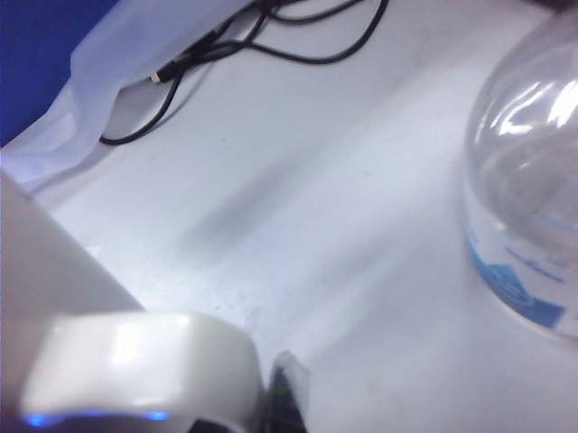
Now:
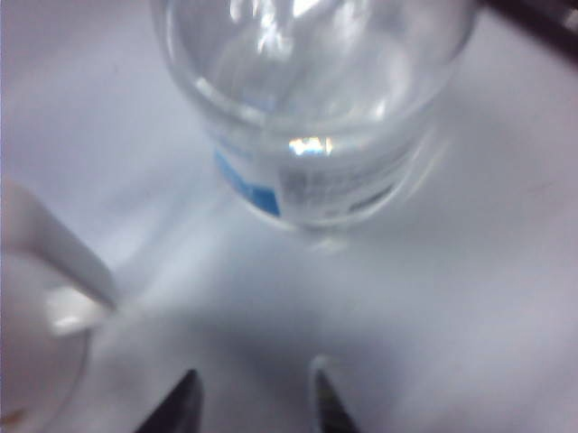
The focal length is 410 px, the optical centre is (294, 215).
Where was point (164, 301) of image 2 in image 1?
[419, 394]
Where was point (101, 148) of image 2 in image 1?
[355, 240]
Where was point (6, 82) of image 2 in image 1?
[277, 182]
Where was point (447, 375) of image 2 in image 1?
out of view
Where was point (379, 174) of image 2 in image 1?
out of view
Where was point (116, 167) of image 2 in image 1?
[368, 258]
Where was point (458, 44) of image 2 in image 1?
out of view
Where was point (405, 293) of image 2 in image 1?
out of view
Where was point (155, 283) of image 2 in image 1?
[410, 374]
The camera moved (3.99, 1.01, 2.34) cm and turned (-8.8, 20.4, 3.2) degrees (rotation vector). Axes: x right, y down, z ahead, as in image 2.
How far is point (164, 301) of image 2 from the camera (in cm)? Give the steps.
Same point in image 1: (419, 394)
Lens distortion: small
Without the rotation = (419, 394) rotated by (8.8, -20.4, -3.2) degrees = (274, 314)
Disparity in x = 274 − 164 = 110 px
Pixels from centre = 274 − 294 = -20 px
Depth = (focal length × move right − pixels from centre × move ahead) / disparity = (410 × 3.99 − (-20) × 2.34) / 110 = (1635.9 − (-46.8)) / 110 = 1682.7 / 110 = 15.3 cm
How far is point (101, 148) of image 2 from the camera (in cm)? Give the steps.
Same point in image 1: (355, 240)
Lens distortion: small
Without the rotation = (355, 240) rotated by (8.8, -20.4, -3.2) degrees = (207, 177)
Disparity in x = 207 − 101 = 106 px
Pixels from centre = 207 − 294 = -87 px
Depth = (focal length × move right − pixels from centre × move ahead) / disparity = (410 × 3.99 − (-87) × 2.34) / 106 = (1635.9 − (-203.58)) / 106 = 1839.48 / 106 = 17.4 cm
